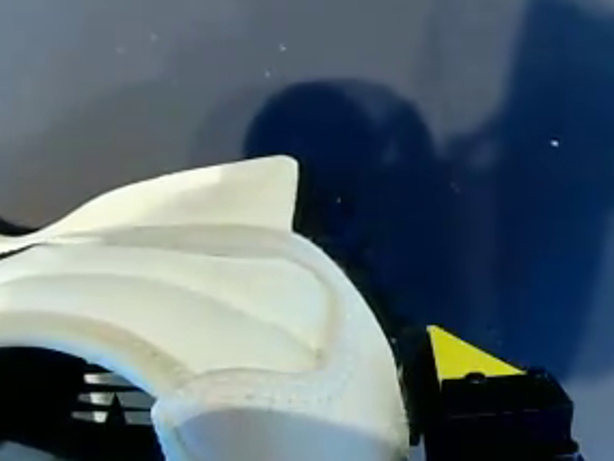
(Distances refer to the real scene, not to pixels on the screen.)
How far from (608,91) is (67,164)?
9.20 inches

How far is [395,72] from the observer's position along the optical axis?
0.527 ft

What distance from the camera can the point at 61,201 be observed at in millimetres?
164

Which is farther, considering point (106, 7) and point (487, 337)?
point (487, 337)

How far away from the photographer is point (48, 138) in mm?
161

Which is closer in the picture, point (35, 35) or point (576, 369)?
point (35, 35)

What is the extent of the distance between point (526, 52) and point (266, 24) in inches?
4.21

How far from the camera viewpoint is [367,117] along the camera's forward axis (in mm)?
163

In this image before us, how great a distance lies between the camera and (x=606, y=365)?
0.182 metres

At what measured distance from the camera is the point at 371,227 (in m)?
0.169

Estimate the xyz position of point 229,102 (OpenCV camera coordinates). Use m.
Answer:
(-0.029, -0.046, 0.161)

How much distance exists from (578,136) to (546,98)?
23 mm

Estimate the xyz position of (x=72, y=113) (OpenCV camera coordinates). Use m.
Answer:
(-0.095, -0.042, 0.160)

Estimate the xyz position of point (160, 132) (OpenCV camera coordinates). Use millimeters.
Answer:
(-56, -35, 162)

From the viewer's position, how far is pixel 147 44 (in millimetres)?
157

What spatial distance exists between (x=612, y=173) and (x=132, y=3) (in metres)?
0.219

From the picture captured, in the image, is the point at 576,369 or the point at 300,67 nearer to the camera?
the point at 300,67

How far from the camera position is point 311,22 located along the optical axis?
0.157 m

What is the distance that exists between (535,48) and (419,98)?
0.190 feet

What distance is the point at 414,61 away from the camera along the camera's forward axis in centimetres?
16.0

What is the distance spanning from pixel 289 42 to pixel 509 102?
91mm
